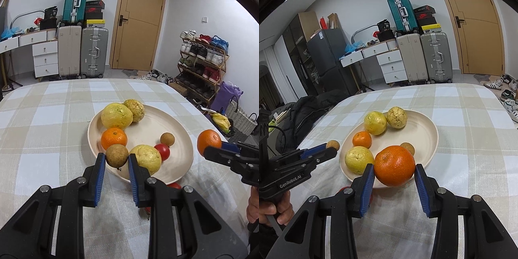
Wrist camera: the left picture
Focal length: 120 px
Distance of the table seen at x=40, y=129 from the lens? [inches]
The depth is 8.8 inches.

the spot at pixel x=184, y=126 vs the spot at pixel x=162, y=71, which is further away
I think the spot at pixel x=162, y=71.

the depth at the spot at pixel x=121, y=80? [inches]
I'd say 20.3 inches.

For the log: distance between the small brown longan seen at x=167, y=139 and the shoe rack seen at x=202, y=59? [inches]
About 64.4 inches, straight-line.

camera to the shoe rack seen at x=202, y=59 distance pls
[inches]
Maybe 48.2 inches.

